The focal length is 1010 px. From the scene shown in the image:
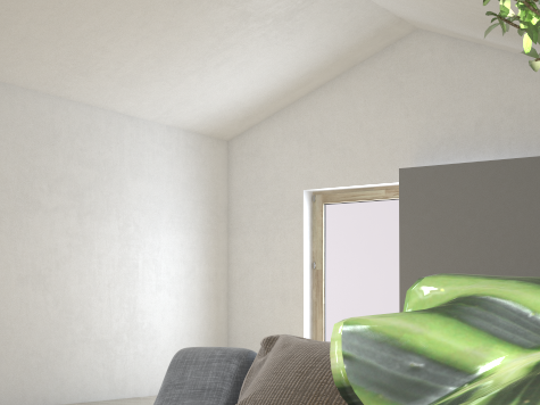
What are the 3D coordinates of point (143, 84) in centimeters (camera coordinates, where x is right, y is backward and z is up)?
(-117, -958, 108)

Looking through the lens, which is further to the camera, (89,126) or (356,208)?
(356,208)

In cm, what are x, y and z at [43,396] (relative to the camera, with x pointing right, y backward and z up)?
(-199, -883, -171)

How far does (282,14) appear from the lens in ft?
30.1

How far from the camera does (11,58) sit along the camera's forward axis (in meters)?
8.44

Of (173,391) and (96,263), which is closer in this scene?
(173,391)

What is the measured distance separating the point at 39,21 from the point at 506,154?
4454 millimetres

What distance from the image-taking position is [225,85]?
10.1 m

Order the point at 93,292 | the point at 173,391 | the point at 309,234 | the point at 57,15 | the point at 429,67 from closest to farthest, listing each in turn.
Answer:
the point at 173,391
the point at 57,15
the point at 93,292
the point at 429,67
the point at 309,234

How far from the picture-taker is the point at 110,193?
32.0 feet

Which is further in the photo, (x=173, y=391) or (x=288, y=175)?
(x=288, y=175)

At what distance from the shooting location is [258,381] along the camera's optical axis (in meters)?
1.93

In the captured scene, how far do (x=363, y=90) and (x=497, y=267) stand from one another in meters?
2.48

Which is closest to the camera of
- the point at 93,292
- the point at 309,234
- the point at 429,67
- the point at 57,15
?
the point at 57,15

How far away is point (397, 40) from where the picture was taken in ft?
34.2

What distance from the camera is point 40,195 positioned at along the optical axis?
899 cm

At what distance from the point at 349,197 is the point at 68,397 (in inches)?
143

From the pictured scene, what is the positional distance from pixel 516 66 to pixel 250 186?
3.20m

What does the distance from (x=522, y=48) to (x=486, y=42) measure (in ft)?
1.71

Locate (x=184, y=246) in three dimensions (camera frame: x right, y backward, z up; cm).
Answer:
(-90, -1066, -47)

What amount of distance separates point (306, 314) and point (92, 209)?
264cm

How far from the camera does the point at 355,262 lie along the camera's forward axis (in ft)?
35.0

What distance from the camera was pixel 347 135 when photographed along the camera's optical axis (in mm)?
10635
